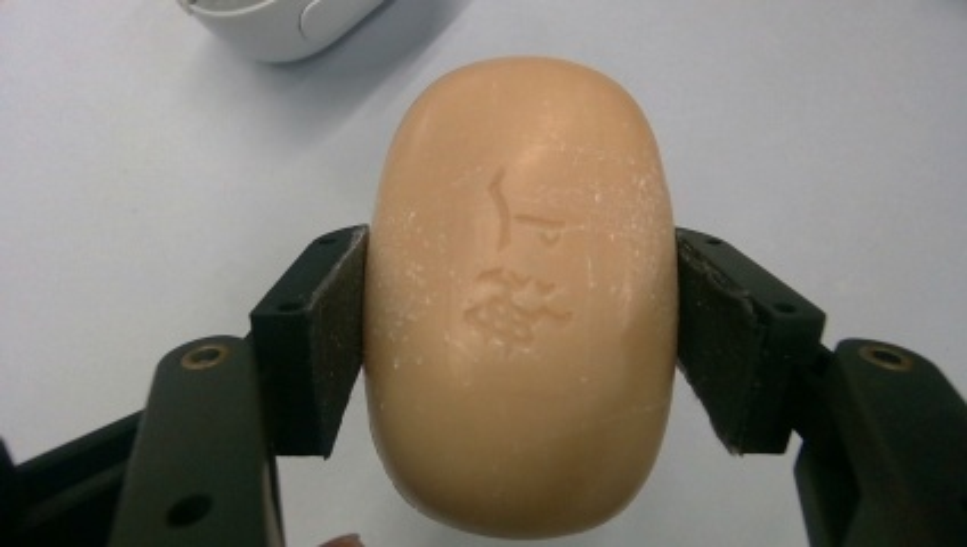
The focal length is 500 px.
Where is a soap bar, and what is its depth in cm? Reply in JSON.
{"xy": [521, 320], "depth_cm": 8.1}
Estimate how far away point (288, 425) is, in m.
0.078
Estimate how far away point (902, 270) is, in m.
0.200
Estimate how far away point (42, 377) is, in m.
0.198
